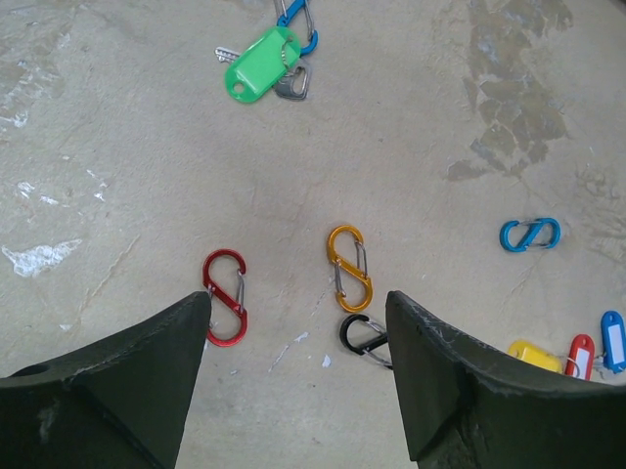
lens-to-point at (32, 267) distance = 17.4 cm
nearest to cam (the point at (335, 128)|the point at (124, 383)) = The point at (124, 383)
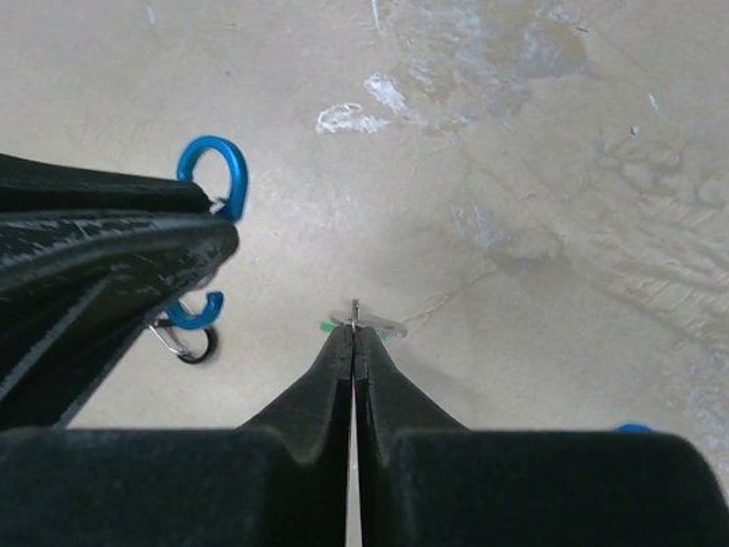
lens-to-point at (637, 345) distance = 21.1 cm
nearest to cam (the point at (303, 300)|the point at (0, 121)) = The point at (303, 300)
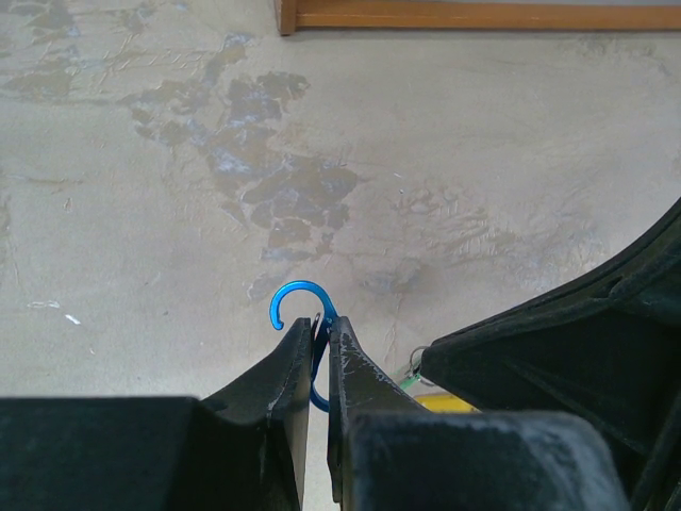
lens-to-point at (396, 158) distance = 31.1 cm
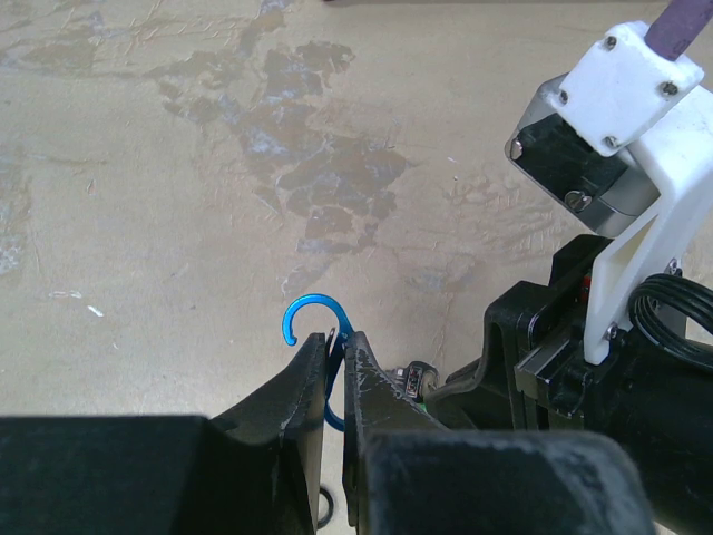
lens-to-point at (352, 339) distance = 13.6 cm
